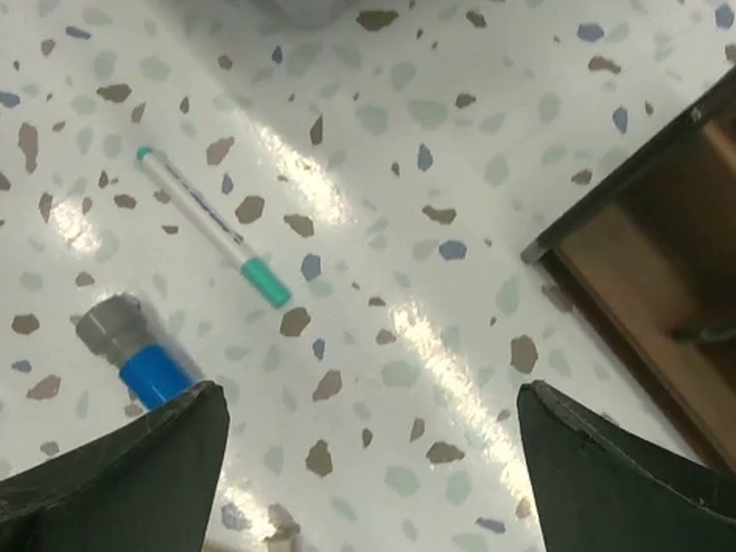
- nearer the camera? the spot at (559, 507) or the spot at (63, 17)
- the spot at (559, 507)
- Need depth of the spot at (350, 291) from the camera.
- 35.0 centimeters
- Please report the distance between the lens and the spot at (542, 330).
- 34.3 centimeters
